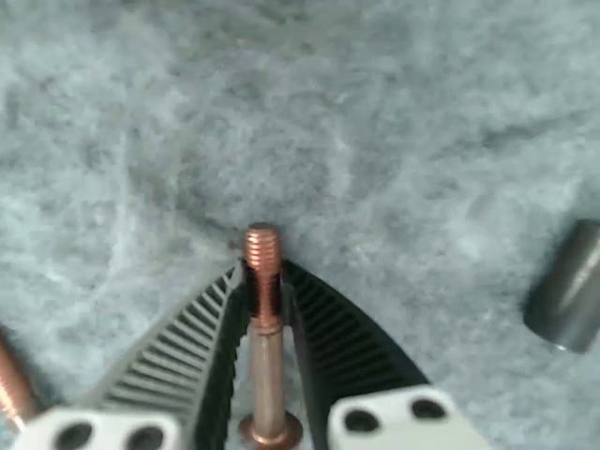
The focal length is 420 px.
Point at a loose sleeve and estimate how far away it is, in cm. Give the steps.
Pixel: (567, 298)
Edges: (561, 242), (561, 349)
Size in pixels = 349 − 242 = 107 px
Physical size ≈ 3.0 cm
Distance from the camera = focal length × physical size ÷ size in pixels = 420 × 3.0 ÷ 107 = 11.8 cm
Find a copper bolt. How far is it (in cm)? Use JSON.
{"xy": [261, 320], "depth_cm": 11.5}
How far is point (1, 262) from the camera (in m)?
0.113
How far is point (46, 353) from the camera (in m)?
0.122
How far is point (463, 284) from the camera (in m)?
0.125
